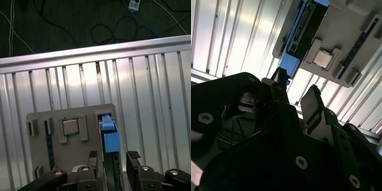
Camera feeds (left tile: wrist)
**I'd like to know the distance between the spot at pixel (26, 9) and the small chip near (70, 127). Report lengths in centimetres.**
122.5 centimetres.

**closer to camera: the spot at pixel (20, 62) or the spot at pixel (96, 11)?**
The spot at pixel (20, 62).

**depth check: the spot at pixel (33, 21) vs the small chip near (70, 127), which is farther**
The spot at pixel (33, 21).

**distance the spot at pixel (96, 11) and the spot at pixel (2, 79)
Report lengths in centimetres.**
105.0 centimetres.

**Tell me how far it is between the spot at pixel (107, 12) and the spot at pixel (20, 62). Report lengths in centimetres.**
103.3 centimetres.

**the depth at the spot at pixel (107, 12) in centimetres?**
120.9 centimetres.

